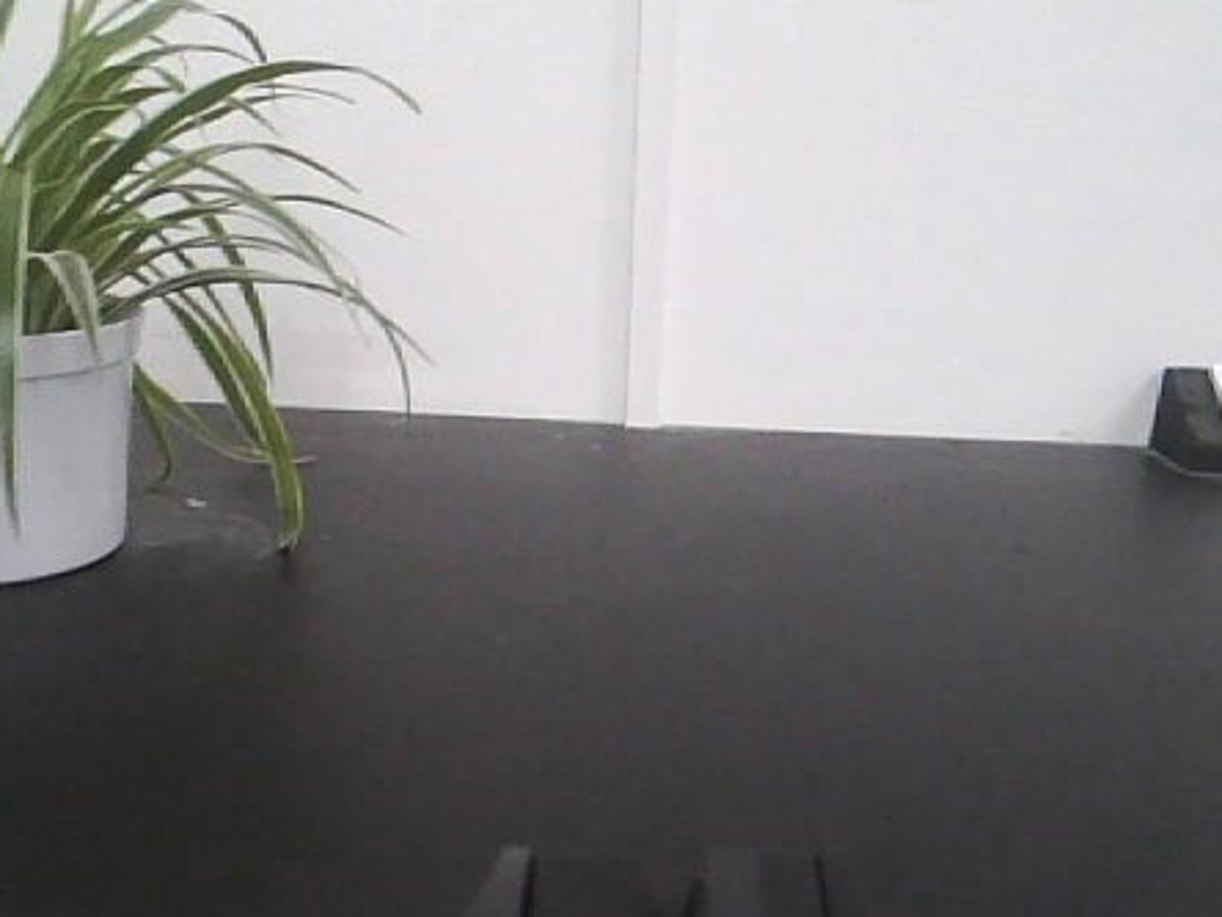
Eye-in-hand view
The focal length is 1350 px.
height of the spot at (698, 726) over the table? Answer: 0 mm
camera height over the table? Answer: 254 mm
